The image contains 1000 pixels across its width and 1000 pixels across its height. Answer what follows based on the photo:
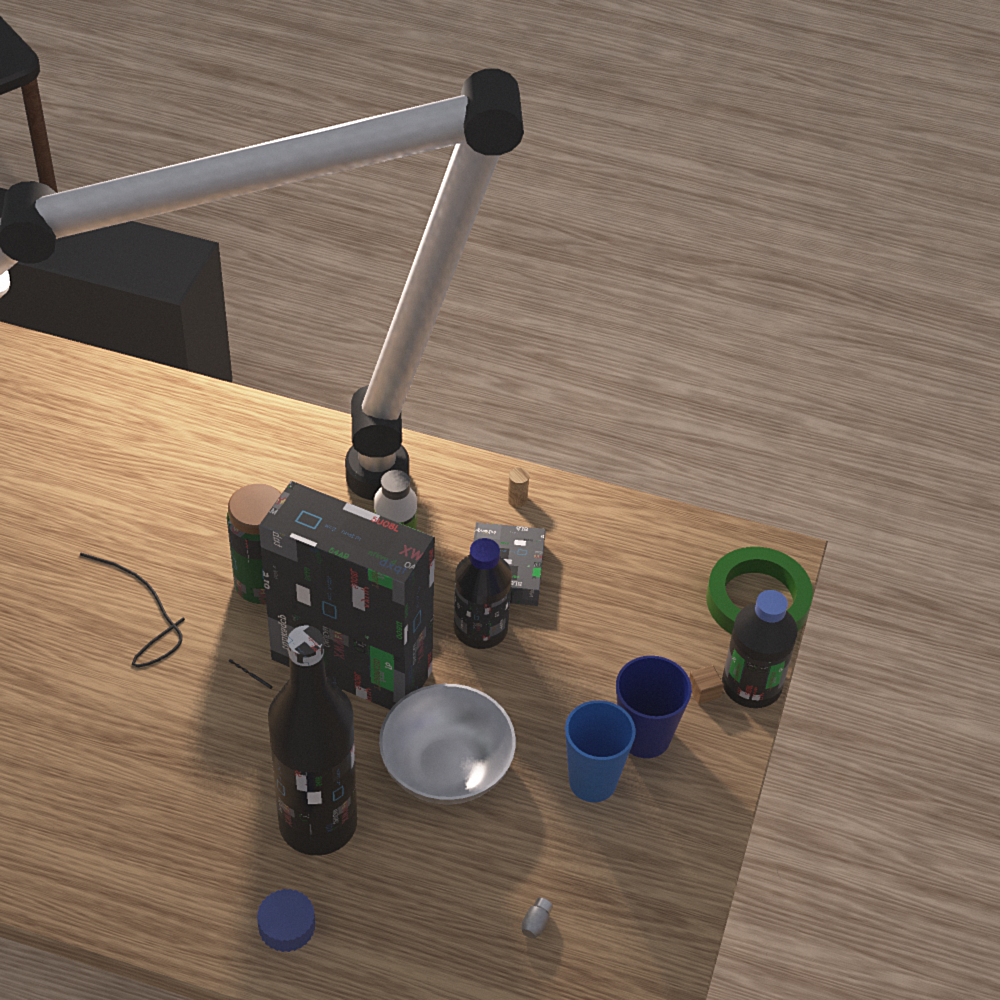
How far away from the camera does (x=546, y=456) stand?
322.2 cm

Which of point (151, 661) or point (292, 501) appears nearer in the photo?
point (292, 501)

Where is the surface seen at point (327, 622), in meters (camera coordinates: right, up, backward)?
(-0.168, -0.120, -1.867)

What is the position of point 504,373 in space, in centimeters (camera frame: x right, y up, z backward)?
(0.8, 22.1, -334.1)

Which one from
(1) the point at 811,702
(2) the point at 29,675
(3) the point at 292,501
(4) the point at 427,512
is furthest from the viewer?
(1) the point at 811,702

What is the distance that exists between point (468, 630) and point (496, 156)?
1.626 feet

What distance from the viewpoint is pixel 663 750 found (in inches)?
75.07

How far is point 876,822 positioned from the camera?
279.4cm

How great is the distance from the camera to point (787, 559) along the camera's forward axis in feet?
6.72

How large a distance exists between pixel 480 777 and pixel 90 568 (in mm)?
487

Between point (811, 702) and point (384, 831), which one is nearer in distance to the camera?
point (384, 831)

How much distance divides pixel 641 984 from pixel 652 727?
24.5 centimetres

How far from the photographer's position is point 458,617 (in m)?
1.97

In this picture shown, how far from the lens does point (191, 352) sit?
10.053 feet

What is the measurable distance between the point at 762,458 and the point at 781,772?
61.9 cm

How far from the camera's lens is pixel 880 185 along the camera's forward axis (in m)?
3.70

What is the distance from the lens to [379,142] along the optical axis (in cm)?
174.6
